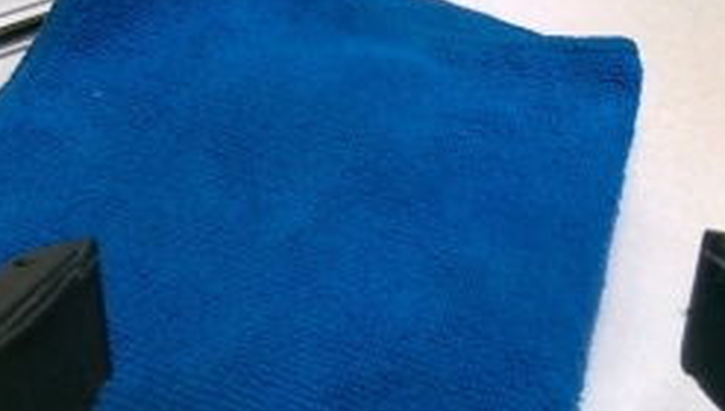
From the camera, how far is the spot at x=570, y=89?
(A) 8.9 cm
(B) 19.2 cm
Answer: B
please estimate depth for the spot at x=479, y=57
(A) 31.8 cm
(B) 19.6 cm
Answer: B
closest to cam between the spot at x=526, y=48 and the spot at x=89, y=400?
(A) the spot at x=89, y=400
(B) the spot at x=526, y=48
Answer: A
Compute the depth of the spot at x=312, y=66 in camera coordinates.
(A) 26.6 cm
(B) 12.6 cm
(C) 8.7 cm
(D) 18.3 cm
Answer: D
I wonder if the spot at x=679, y=16 is further away from the camera than the spot at x=92, y=142.
(A) Yes
(B) No
Answer: A
Please determine how far apart the spot at x=312, y=66 and the spot at x=479, y=57 are.
(A) 1.7 cm
(B) 9.0 cm
(C) 5.1 cm
(D) 2.9 cm
Answer: C
Using depth, how far is the spot at x=92, y=142 from the spot at x=89, y=400?
(A) 9.1 cm
(B) 15.4 cm
(C) 26.2 cm
(D) 44.6 cm
Answer: A
